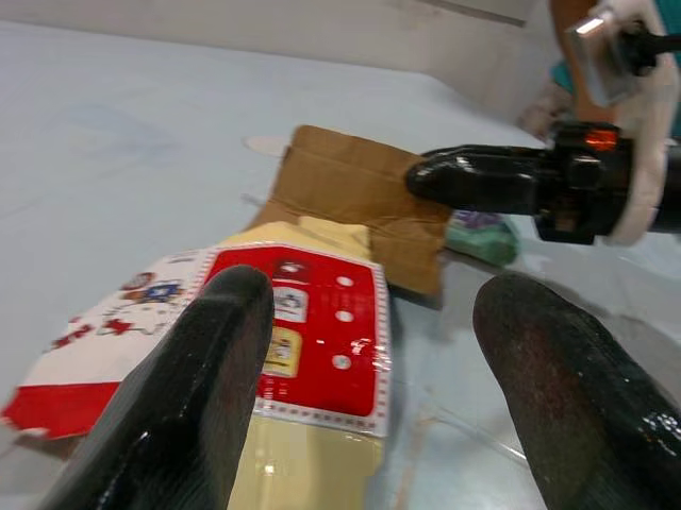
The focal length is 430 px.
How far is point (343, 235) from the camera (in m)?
0.247
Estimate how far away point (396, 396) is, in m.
0.177
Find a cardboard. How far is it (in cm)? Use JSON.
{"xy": [338, 177], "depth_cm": 25.9}
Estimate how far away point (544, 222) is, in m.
0.228
